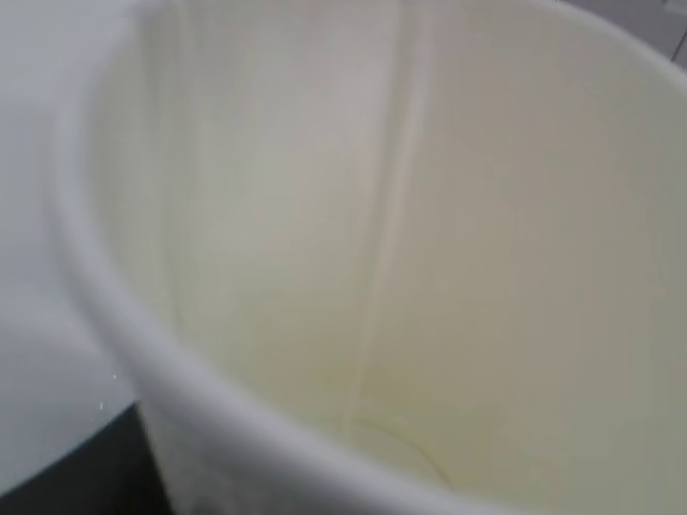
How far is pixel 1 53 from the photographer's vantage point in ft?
1.071

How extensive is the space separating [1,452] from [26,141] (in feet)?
0.512

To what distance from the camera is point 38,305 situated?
212mm

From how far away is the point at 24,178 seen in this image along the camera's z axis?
257mm

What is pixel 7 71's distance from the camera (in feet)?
1.028

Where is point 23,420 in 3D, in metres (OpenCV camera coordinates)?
(-0.098, 0.050, 0.183)

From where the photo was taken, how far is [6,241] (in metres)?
0.231

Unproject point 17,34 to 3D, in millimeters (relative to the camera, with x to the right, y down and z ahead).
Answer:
(-191, -131, 344)

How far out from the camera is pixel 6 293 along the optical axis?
214 millimetres

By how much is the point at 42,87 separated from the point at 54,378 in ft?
0.599

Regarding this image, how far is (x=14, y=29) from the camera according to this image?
13.65 inches

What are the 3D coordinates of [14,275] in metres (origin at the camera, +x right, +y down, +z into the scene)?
(-0.122, 0.007, 0.220)

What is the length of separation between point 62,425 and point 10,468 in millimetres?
17

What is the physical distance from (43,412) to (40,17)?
28.1 cm

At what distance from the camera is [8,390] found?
18.8cm

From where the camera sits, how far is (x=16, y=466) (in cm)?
17.3
